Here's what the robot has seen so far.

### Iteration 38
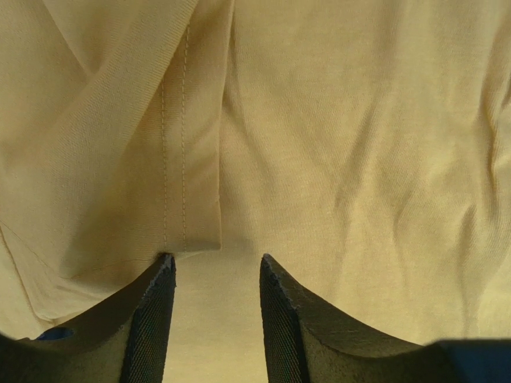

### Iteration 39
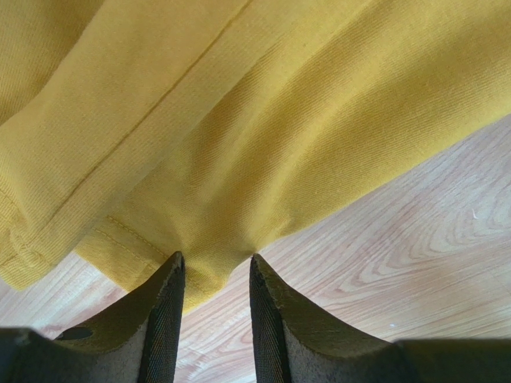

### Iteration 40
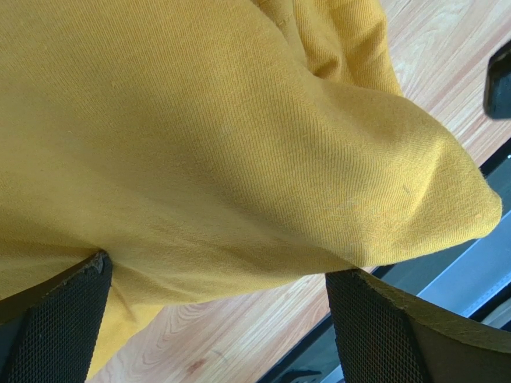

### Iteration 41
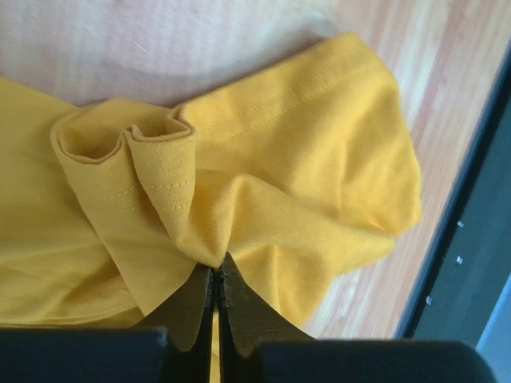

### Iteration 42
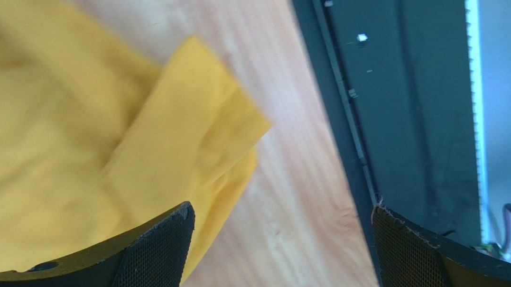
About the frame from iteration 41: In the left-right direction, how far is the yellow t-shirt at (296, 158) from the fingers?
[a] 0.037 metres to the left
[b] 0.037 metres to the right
b
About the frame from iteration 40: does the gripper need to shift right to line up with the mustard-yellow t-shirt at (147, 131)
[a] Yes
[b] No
b
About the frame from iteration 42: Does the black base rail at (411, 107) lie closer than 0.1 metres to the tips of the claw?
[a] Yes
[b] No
b
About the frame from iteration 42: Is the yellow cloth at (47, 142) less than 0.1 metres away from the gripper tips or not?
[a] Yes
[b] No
b
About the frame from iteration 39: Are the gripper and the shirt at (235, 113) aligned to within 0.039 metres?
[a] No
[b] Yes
a
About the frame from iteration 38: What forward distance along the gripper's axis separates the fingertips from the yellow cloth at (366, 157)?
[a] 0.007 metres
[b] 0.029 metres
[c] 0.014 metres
b
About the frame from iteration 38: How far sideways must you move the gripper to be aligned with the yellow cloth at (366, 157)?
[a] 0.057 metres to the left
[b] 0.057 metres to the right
b
